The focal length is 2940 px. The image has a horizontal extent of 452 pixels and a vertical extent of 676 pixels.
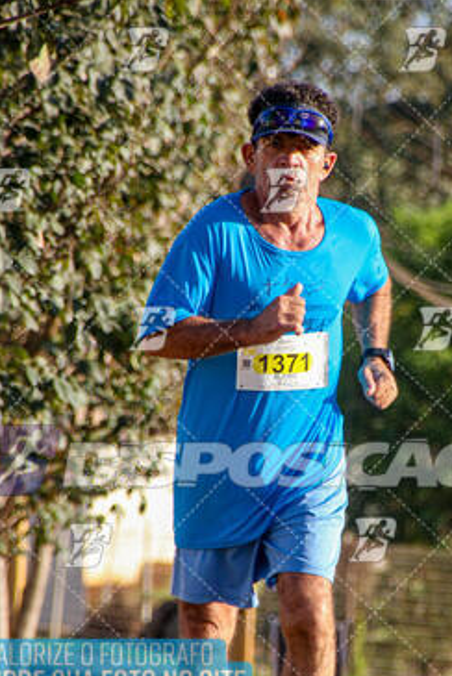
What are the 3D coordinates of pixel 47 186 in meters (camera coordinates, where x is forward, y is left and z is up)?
(13.84, 0.84, 0.71)

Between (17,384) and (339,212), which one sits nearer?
(339,212)

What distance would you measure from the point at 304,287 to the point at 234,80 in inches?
341

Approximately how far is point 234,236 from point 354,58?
46.5 metres

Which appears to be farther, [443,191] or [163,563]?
[443,191]

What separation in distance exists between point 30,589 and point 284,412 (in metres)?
10.9

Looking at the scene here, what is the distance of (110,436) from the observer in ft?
52.6

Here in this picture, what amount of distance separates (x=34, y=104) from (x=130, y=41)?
0.72 m

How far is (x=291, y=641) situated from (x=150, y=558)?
105ft

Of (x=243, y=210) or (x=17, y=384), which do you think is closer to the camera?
(x=243, y=210)

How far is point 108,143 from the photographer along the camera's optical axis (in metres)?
14.3

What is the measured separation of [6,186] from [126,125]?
5.10 ft

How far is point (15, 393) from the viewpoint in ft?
45.8

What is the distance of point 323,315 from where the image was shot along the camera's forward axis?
8.73 meters

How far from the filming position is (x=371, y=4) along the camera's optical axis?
5655cm

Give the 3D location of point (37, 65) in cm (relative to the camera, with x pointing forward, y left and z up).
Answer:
(1100, 70, 102)

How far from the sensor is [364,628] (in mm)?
41688

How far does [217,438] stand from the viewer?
28.0 feet

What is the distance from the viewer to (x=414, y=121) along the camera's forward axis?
5695cm

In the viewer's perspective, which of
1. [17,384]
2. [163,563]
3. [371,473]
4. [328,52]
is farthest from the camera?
[328,52]

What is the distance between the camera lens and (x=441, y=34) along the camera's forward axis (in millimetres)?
16653

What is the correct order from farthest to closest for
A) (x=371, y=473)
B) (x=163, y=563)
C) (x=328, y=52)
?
(x=328, y=52) > (x=163, y=563) > (x=371, y=473)

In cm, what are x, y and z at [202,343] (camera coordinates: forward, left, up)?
(842, 7, -2)
